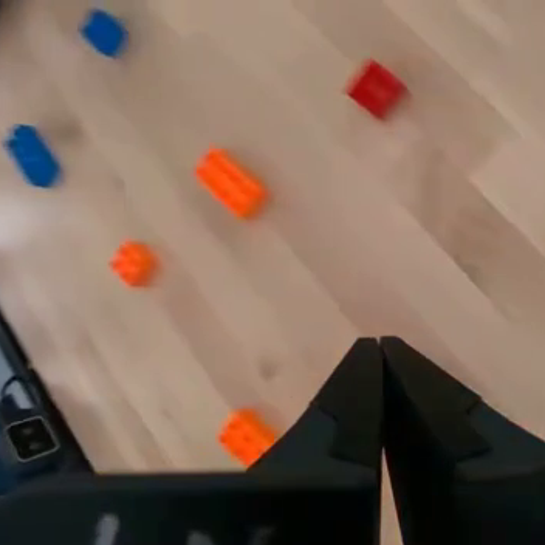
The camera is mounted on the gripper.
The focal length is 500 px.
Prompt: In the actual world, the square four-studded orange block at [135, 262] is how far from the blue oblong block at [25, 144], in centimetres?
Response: 20.2 centimetres.

